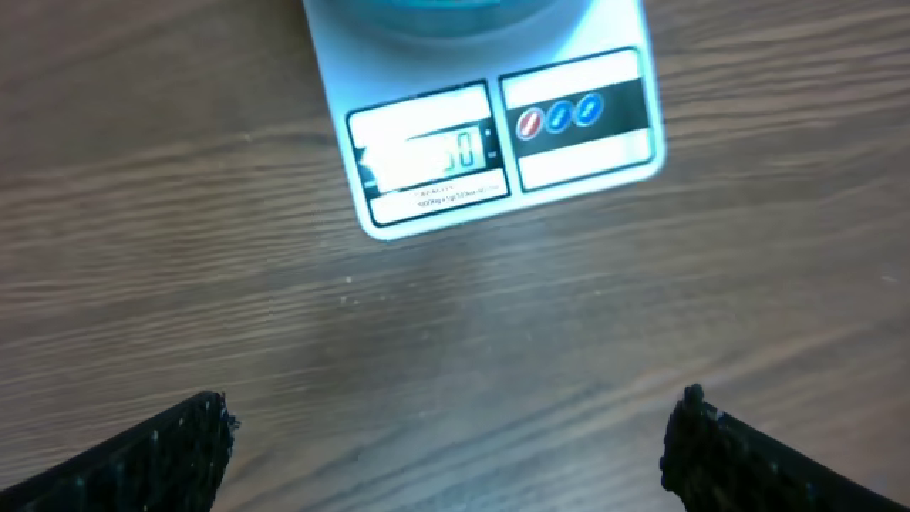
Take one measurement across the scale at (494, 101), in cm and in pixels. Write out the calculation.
Actual size ≈ 15.2 cm
Edges: (334, 123), (649, 48)
Size in the image = √((649 − 334)² + (123 − 48)²) = 324 px
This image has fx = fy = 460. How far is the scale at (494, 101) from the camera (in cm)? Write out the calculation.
Distance = focal length × actual size ÷ size in the image = 460 × 15.2 ÷ 324 = 21.6 cm
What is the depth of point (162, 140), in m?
0.232
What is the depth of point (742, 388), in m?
0.244
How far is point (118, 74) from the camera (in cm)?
23.1
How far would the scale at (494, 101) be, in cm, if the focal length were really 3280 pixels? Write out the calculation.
Distance = focal length × actual size ÷ size in the image = 3280 × 15.2 ÷ 324 = 153.9 cm
